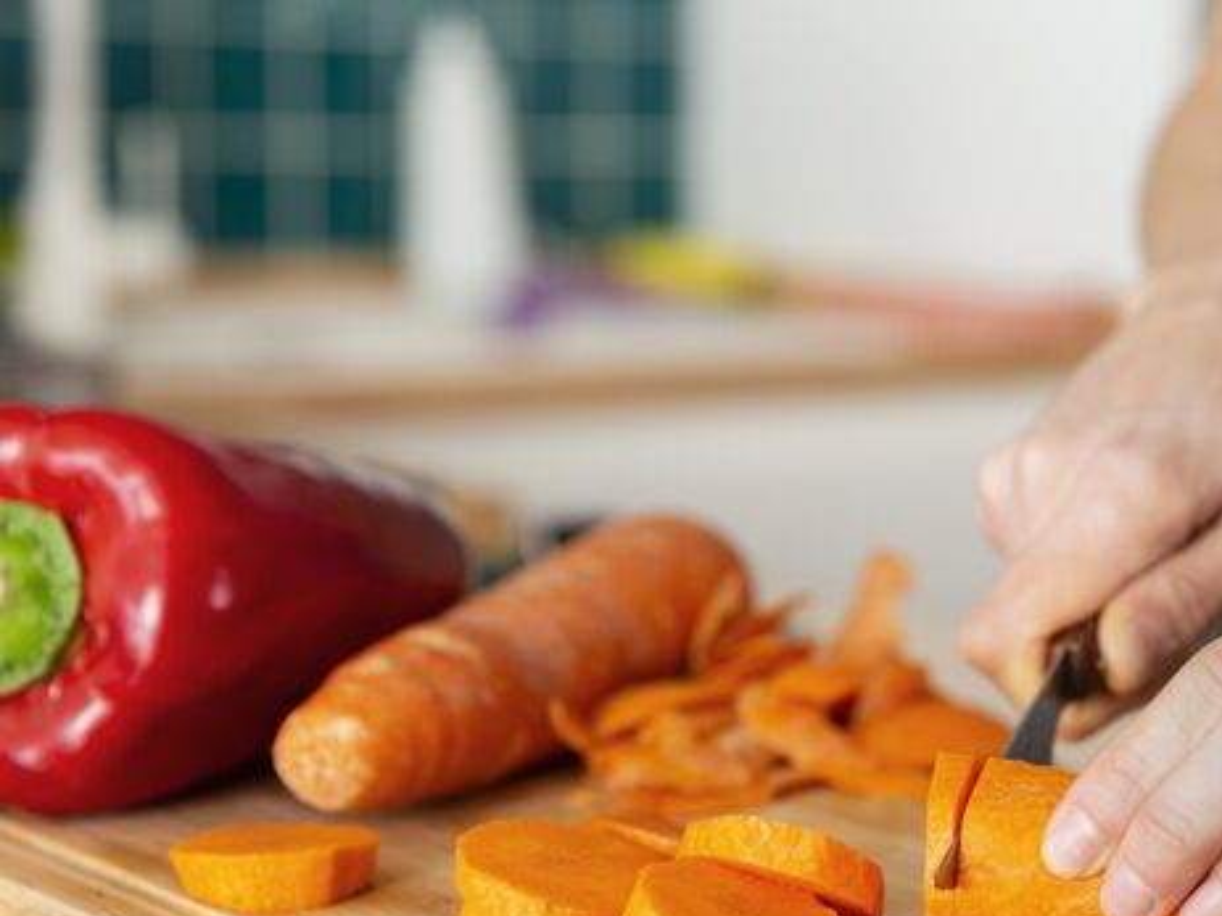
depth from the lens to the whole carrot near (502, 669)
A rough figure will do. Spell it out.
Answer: Ninety-one centimetres
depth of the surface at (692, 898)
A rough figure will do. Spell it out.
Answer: Seventy-six centimetres
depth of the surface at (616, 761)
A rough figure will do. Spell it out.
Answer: Ninety-one centimetres
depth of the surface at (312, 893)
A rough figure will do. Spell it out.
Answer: Eighty centimetres
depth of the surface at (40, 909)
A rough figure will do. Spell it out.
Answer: Eighty centimetres
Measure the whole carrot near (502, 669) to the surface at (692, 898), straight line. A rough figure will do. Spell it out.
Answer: Sixteen centimetres
